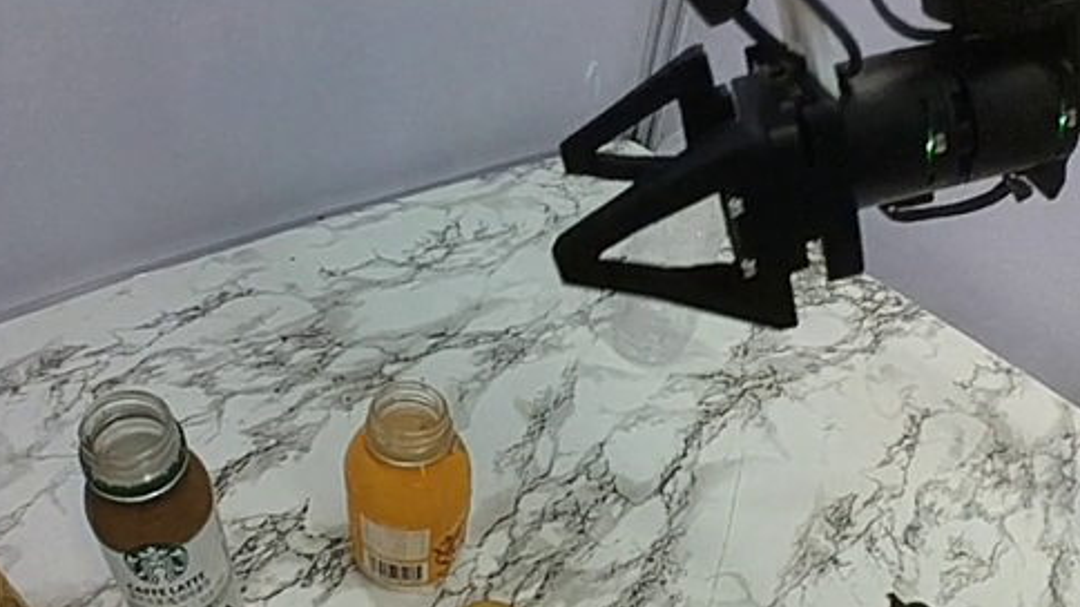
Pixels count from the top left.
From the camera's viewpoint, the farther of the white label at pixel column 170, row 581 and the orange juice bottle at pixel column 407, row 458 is the orange juice bottle.
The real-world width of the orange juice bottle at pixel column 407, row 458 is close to 5.9 cm.
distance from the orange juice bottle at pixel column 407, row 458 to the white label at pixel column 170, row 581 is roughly 12.0 cm
